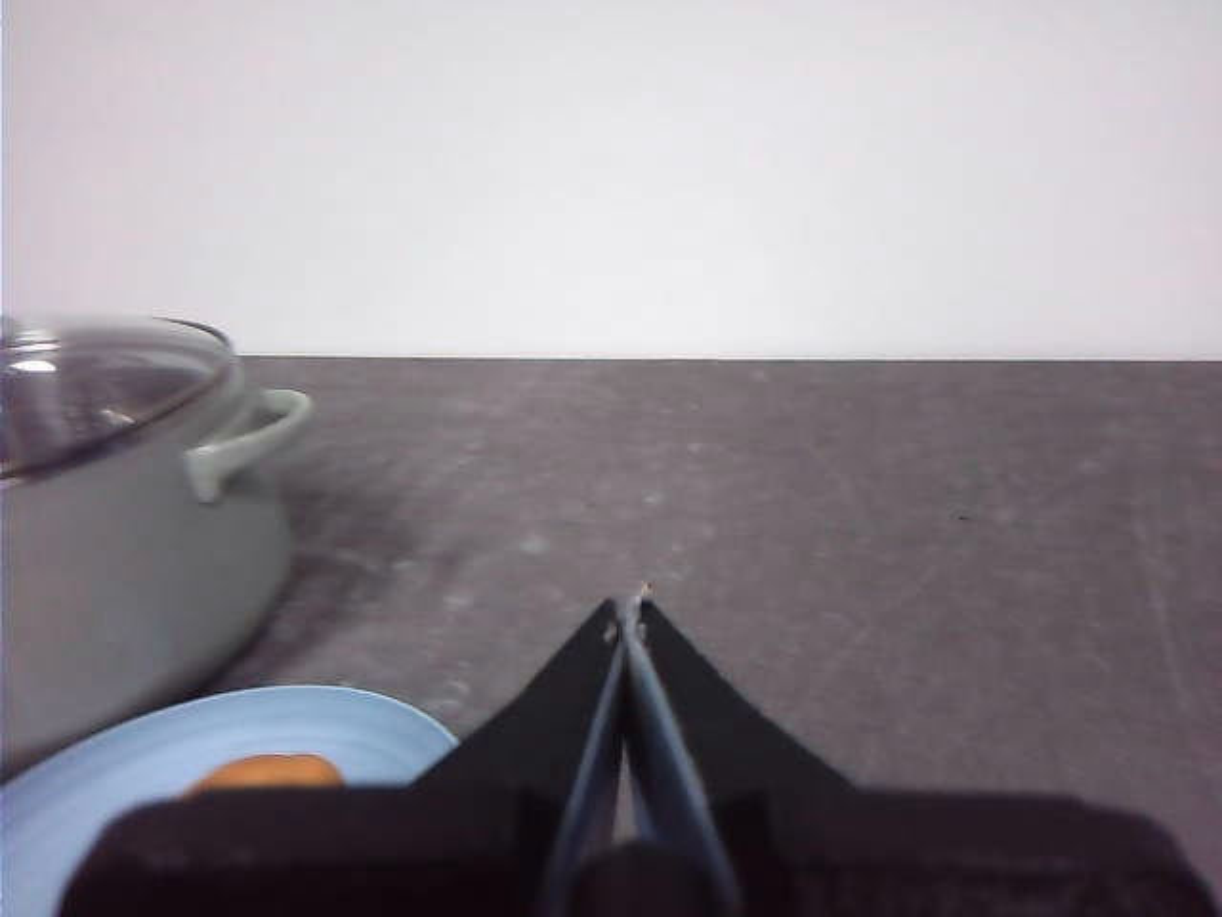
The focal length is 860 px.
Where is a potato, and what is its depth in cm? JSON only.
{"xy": [270, 770], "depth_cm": 27.6}
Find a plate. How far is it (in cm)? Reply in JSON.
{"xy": [113, 782], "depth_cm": 33.2}
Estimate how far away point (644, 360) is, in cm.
81.0
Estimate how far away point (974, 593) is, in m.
0.44
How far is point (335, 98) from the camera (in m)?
0.76
